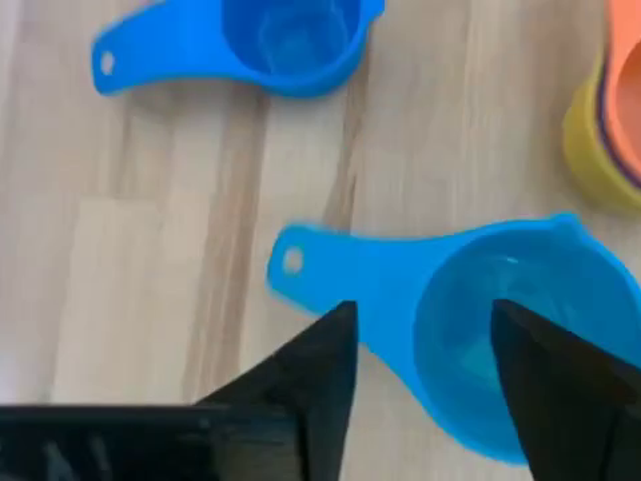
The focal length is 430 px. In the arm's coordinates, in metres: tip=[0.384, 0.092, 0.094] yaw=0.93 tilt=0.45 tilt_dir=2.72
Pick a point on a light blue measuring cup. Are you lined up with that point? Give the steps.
Light blue measuring cup: at (574, 301)
Spot straight below the gripper: (425, 306)
Offset right in the picture: about 0.061 m
Offset up in the picture: about 0.000 m
Picture right, in the arm's axes = (cos(yaw), sin(yaw)) = (cos(0.93), sin(0.93)) = (0.598, 0.802)
Picture up, in the arm's axes = (-sin(yaw), cos(yaw)) = (-0.802, 0.598)
Move = offset right * picture right + offset up * picture up = 0.061 * (0.598, 0.802) + 0.000 * (-0.802, 0.598) = (0.036, 0.049) m
Goal = tip + move = (0.384, 0.092) + (0.036, 0.049) = (0.420, 0.141) m
Distance to move = sqrt(0.036^2 + 0.049^2) = 0.061 m
Lined up (within 0.02 m)? 0.061 >= 0.02, so no
